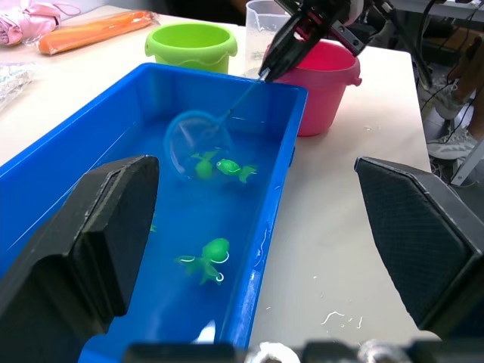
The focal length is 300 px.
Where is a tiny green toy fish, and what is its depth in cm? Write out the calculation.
Position in the image: (228, 166)
Edges: (216, 166), (250, 174)
Span in the image = √((250 − 216)² + (174 − 166)²) = 35 px
Actual span ≈ 3.5 cm
Depth = focal length × actual span ÷ span in the image = 300 × 3.5 ÷ 35 = 30.0 cm
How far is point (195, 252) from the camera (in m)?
0.23
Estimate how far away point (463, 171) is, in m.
1.29
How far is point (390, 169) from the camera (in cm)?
8.0
